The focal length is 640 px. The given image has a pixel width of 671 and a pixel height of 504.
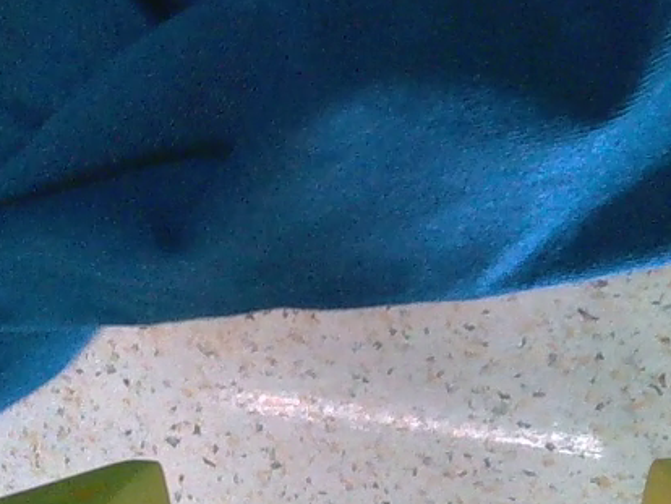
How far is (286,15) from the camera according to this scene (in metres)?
0.125

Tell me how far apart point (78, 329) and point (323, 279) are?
7.5cm

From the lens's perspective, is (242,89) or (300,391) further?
(300,391)

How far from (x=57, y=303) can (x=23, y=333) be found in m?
0.024

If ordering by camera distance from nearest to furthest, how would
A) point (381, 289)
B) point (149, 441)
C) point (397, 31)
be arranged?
point (397, 31), point (381, 289), point (149, 441)

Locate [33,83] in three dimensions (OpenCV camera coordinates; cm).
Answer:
(-7.2, -4.1, 15.9)

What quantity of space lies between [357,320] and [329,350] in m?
0.011

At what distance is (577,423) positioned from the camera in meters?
0.136

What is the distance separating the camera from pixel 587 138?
10.8cm

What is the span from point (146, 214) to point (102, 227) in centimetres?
1.0

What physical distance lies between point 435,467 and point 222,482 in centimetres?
6.2

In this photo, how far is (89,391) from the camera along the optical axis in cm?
18.7

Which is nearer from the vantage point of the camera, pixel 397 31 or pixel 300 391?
pixel 397 31

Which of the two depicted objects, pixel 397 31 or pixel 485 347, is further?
pixel 485 347

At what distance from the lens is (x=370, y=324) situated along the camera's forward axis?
14.8cm

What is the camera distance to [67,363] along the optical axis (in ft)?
0.611

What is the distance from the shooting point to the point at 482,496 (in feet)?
0.492

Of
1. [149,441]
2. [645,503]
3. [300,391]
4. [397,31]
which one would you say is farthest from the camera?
[149,441]

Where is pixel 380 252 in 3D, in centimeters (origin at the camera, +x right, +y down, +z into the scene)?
(0.9, 0.0, 13.2)

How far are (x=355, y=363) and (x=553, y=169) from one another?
0.220ft

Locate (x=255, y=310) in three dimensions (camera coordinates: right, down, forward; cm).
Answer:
(-1.9, 1.4, 15.4)

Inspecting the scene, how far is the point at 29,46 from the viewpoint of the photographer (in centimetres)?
15.8

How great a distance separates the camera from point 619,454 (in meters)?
0.134
